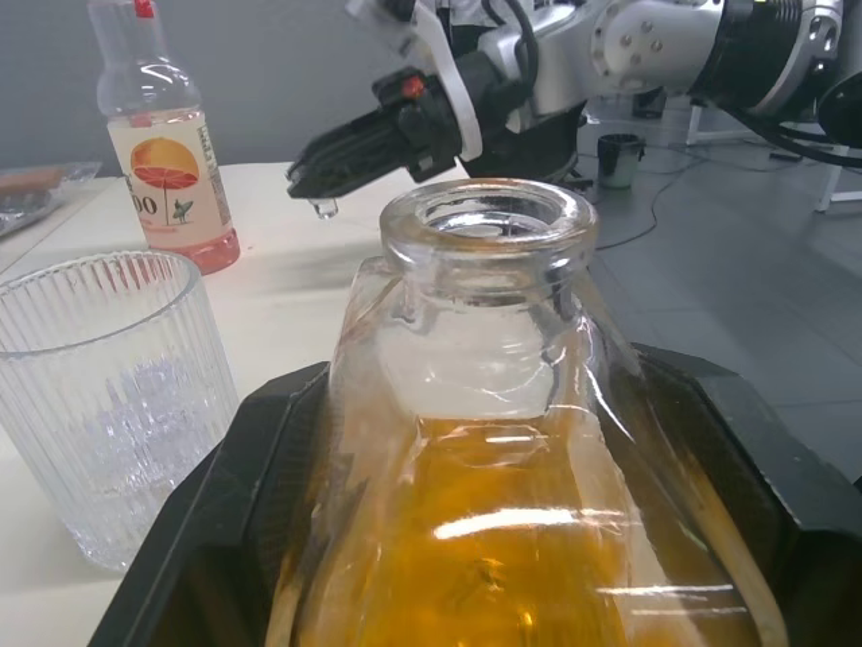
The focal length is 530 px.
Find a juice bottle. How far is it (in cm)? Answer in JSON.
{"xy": [148, 97], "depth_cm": 33.0}
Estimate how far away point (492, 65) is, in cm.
30.9
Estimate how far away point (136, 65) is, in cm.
32.5
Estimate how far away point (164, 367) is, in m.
0.15
